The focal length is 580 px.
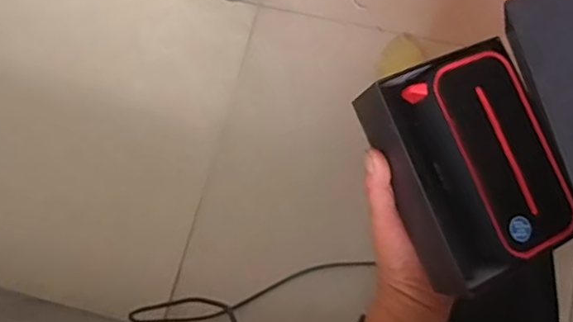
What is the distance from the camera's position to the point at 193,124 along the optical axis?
1.006 meters

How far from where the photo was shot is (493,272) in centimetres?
40.4

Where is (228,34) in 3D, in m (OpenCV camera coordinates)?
(-0.099, -0.227, 1.035)

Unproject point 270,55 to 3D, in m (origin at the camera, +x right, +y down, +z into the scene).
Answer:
(-0.025, -0.187, 1.023)

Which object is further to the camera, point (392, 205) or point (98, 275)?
point (98, 275)

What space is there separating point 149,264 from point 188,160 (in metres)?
0.170

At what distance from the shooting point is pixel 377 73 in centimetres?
97.6

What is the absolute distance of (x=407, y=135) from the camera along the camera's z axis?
1.353ft

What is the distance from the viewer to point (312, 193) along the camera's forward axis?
3.129 ft

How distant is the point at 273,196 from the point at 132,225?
0.230 meters

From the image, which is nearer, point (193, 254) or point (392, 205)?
point (392, 205)

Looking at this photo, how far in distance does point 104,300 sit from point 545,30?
85.8 centimetres

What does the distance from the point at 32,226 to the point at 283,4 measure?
0.549 meters

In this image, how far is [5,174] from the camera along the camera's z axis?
41.41 inches

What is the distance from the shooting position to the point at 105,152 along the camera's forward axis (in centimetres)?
103.2

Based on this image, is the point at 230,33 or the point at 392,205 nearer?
the point at 392,205

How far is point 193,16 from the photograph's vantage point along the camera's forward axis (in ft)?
3.444

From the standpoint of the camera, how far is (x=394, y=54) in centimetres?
97.0

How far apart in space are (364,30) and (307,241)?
0.370 metres

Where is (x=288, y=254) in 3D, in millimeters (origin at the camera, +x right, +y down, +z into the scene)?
(8, 140, 934)

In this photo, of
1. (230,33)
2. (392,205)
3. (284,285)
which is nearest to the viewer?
(392,205)

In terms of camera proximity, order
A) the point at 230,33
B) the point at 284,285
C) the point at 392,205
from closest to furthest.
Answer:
the point at 392,205, the point at 284,285, the point at 230,33

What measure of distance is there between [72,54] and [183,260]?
1.368 ft
